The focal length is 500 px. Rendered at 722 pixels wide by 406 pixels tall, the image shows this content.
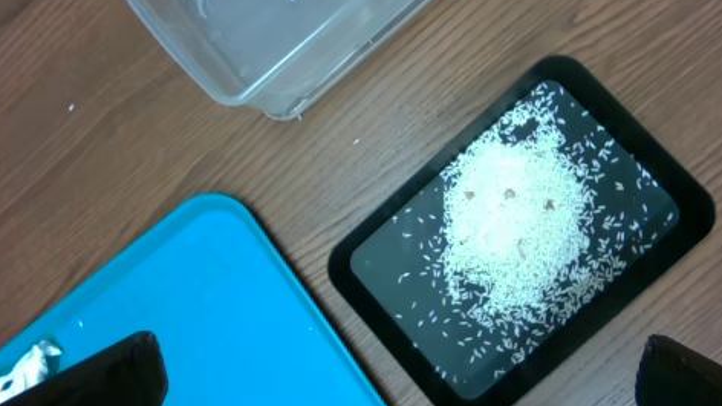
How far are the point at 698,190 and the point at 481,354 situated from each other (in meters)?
0.231

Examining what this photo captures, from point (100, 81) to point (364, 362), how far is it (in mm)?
382

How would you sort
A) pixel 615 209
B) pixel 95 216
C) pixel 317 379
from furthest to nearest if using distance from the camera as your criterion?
pixel 95 216 → pixel 317 379 → pixel 615 209

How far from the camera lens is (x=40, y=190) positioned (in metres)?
0.524

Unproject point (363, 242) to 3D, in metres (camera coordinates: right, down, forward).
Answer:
(0.003, 0.036, 0.452)

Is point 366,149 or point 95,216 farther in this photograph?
point 95,216

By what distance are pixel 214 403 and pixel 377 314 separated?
0.174m

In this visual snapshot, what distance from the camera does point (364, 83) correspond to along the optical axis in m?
0.460

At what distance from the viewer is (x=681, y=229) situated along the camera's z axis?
39.9cm

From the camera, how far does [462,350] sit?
432 mm

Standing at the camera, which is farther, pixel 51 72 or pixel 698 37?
pixel 51 72

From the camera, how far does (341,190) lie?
0.461m

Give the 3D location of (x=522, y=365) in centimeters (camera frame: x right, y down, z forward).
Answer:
(13.9, 13.9, 42.2)

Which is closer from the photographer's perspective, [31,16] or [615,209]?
[615,209]

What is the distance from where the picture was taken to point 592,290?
0.412 m

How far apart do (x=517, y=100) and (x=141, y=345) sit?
0.398 m

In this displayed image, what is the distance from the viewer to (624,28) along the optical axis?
41.4 cm

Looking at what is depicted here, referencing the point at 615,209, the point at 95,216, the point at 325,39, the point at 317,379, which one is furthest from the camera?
the point at 95,216

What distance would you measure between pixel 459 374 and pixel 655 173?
241mm

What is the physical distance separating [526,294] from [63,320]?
17.37 inches

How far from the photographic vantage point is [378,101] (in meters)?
0.457

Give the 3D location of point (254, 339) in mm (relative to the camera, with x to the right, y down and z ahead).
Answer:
(-96, 125, 470)

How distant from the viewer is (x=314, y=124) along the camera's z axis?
0.469m
